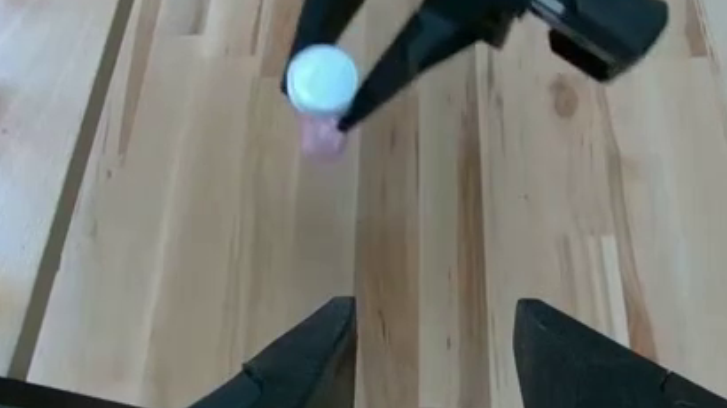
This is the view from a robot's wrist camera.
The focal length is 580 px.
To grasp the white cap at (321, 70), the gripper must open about 2.7 centimeters.
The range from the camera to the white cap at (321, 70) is 21.5 centimeters.
